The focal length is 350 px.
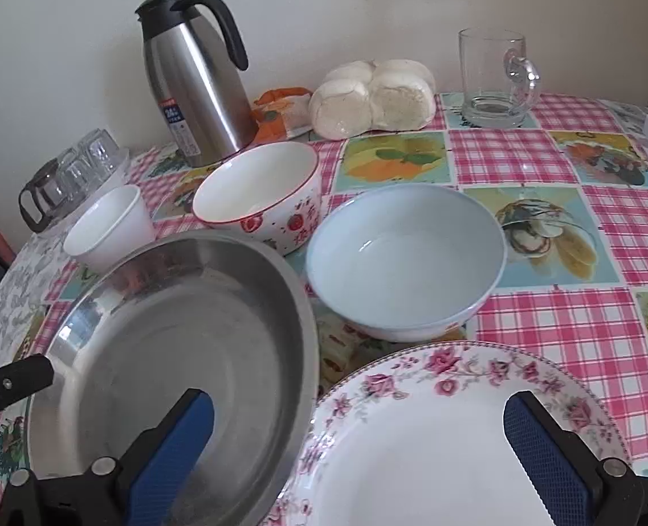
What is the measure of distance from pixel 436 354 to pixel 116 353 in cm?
23.0

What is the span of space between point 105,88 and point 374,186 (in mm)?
659

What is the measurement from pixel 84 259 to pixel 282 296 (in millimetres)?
261

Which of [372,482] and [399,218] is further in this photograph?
[399,218]

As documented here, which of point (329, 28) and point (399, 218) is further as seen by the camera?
point (329, 28)

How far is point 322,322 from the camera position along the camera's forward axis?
0.240m

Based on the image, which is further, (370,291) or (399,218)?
(399,218)

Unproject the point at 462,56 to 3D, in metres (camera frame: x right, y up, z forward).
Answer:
(0.154, 0.247, 0.335)

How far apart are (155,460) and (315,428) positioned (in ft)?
0.355

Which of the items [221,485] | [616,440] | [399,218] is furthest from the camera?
[399,218]

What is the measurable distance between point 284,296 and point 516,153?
0.935 feet

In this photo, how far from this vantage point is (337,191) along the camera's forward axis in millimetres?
341

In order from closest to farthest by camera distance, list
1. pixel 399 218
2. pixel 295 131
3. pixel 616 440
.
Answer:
pixel 616 440
pixel 399 218
pixel 295 131

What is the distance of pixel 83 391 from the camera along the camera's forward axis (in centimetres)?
20.6

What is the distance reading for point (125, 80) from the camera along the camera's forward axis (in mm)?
566

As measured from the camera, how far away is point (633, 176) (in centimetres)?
25.1

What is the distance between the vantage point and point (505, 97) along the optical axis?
0.338 meters

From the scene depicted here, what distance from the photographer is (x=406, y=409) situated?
0.173 metres

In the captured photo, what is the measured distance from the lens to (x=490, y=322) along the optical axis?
7.99 inches

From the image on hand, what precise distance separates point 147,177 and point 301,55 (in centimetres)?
32.5

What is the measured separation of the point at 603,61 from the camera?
35.8 centimetres

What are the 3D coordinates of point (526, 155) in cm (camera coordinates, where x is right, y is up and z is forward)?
(20.7, 11.7, 30.9)

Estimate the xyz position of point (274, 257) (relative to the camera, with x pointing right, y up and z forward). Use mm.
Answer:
(-29, 3, 206)
